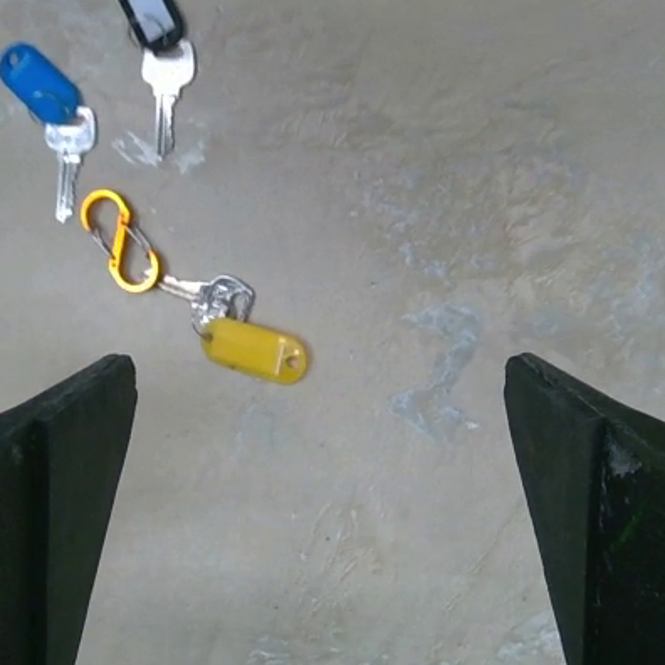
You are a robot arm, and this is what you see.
Prompt: Would the yellow tag turn out narrow enough for fingers spreading to 0.88cm? Yes or no?
Response: no

Prompt: Seen in the photo, is the silver key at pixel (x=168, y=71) positioned left or right of the yellow tag?
Response: left

Prompt: left or right: which way does the orange S-shaped hook go to reach the yellow tag?
Response: right

Prompt: To head to the orange S-shaped hook, should the silver key move down or up in the image?
Response: down

